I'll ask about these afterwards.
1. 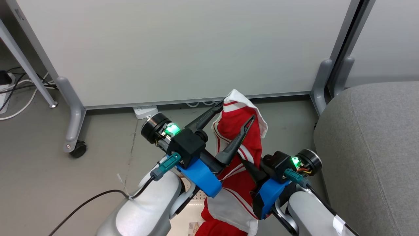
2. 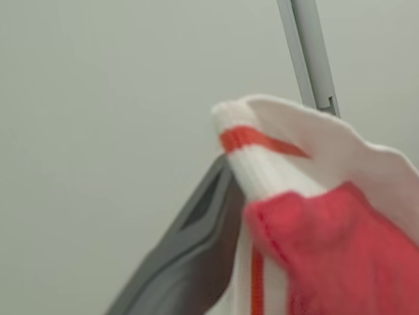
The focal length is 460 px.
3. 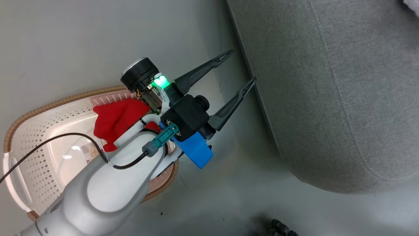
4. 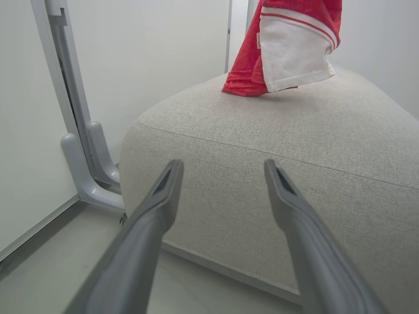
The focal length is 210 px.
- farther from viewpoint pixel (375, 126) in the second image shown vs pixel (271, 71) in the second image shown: Pixel (375, 126) in the second image shown
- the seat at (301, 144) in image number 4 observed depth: 10.7 inches
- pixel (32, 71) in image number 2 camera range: 22.6 inches
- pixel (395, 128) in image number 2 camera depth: 33.9 inches
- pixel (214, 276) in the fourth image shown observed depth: 18.6 inches
